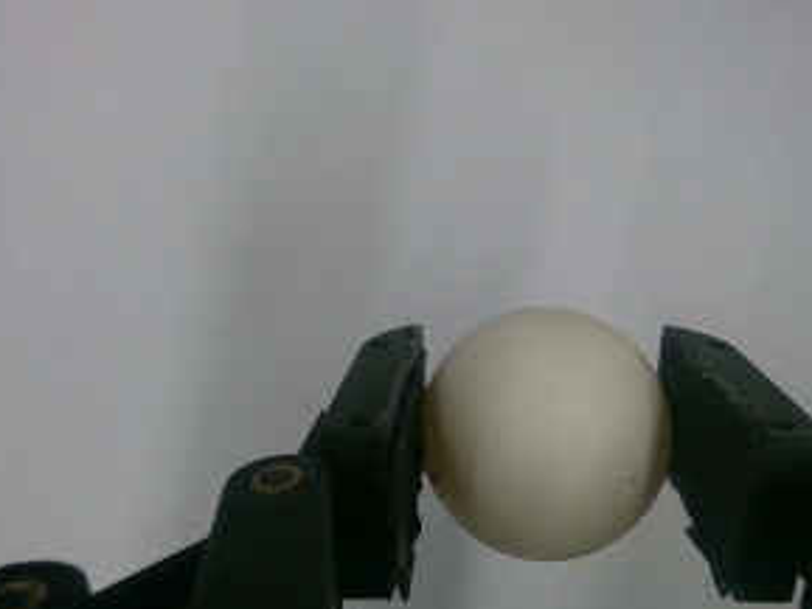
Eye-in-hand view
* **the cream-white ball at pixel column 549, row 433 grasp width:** 3.4 centimetres
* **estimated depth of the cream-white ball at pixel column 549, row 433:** 7.6 centimetres
